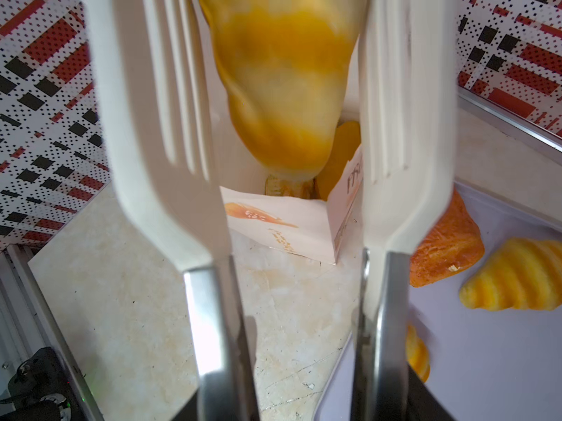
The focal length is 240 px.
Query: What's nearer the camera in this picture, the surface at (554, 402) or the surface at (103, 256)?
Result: surface at (554, 402)
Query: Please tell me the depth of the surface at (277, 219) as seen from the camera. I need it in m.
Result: 0.161
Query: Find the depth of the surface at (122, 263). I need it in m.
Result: 0.446
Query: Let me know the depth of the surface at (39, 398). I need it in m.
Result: 0.395
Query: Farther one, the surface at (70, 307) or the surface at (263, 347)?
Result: surface at (70, 307)
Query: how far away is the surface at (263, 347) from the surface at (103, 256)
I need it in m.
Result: 0.328
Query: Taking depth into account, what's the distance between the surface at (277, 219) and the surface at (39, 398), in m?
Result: 0.489
